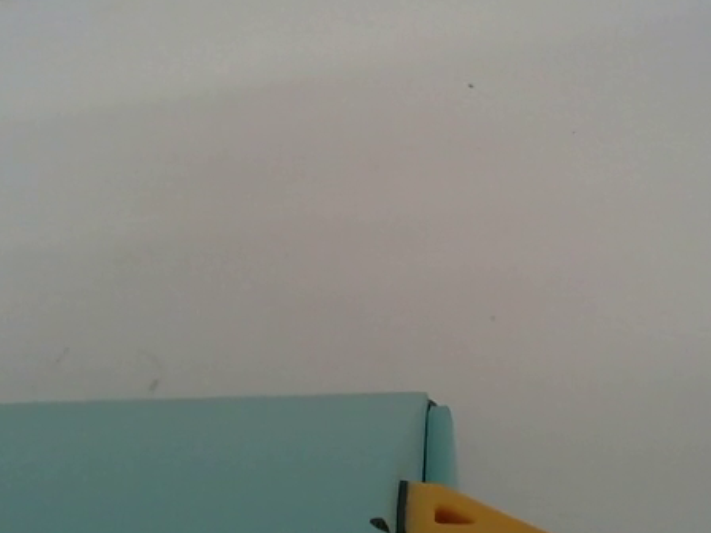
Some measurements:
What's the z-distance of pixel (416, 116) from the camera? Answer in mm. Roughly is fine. 250 millimetres
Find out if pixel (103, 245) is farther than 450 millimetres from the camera No
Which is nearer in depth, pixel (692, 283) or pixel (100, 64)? Pixel (692, 283)
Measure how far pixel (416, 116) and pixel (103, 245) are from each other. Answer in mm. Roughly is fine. 130 millimetres
